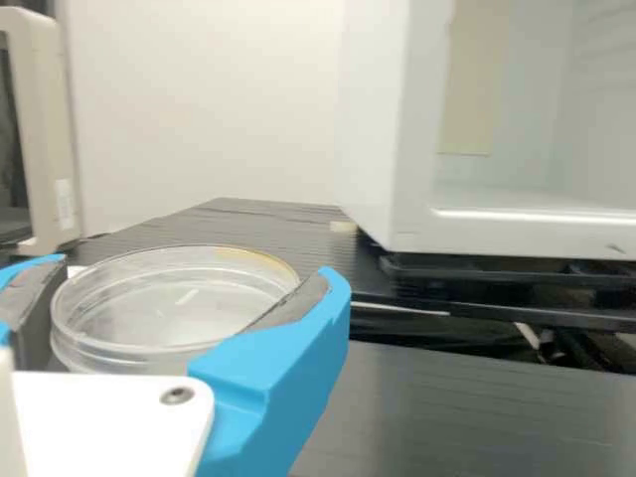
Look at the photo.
Measured from the camera, point column 216, row 183 is 125.4 centimetres away.
Straight-line distance, point column 76, row 256 to point column 605, row 382: 47.0 centimetres.
Judging by eye, point column 511, row 176 is 68.5 centimetres from the camera.
Behind point column 335, row 443, at a greater camera distance, sits point column 76, row 256, by 27.7 centimetres.
Point column 427, row 100 is farther from the camera than point column 605, row 382 by 9.9 centimetres.
Point column 472, row 103 sits 66.2 centimetres from the camera.
